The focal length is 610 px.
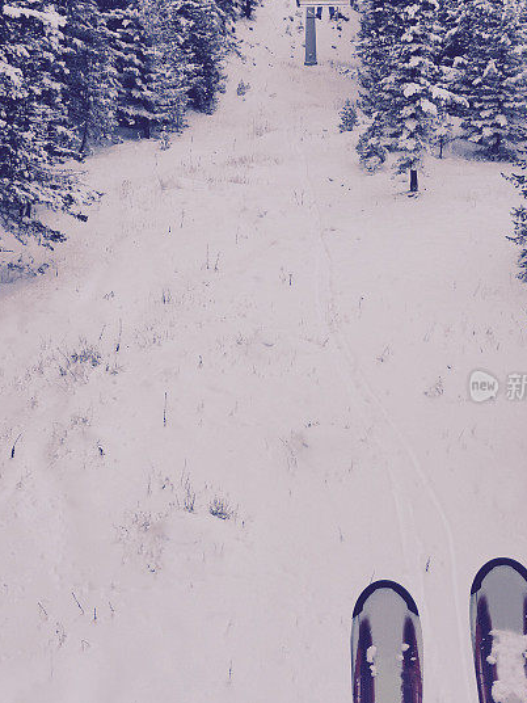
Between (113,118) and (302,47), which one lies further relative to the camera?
(302,47)

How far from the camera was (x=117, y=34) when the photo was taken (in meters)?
30.2

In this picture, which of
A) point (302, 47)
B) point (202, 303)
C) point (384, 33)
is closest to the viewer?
point (202, 303)

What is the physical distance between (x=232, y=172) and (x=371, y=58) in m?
10.8

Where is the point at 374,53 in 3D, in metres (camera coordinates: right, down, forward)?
(5.28, -14.02, 29.29)

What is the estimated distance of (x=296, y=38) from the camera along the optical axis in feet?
193

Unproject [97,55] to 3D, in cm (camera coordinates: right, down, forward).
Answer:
(-730, -1307, 2843)

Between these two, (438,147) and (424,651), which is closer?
(424,651)

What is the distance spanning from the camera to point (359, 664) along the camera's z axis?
5323 mm

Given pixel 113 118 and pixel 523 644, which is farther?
pixel 113 118

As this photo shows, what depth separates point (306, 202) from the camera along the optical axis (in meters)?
22.2

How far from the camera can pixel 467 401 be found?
9985 mm

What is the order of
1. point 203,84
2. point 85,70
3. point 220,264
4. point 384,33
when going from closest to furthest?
point 220,264 → point 384,33 → point 85,70 → point 203,84

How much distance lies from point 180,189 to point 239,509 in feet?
58.0

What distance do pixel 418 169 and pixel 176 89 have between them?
14.9 metres

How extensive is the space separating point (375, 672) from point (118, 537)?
314 centimetres

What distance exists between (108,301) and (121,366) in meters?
3.64

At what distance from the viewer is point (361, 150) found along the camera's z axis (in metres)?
25.8

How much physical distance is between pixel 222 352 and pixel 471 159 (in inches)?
893

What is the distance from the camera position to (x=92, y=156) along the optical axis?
3005 centimetres

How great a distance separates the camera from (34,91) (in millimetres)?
15657

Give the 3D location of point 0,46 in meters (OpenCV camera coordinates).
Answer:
(-5.73, -6.65, 14.19)

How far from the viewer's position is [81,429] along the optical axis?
867 centimetres
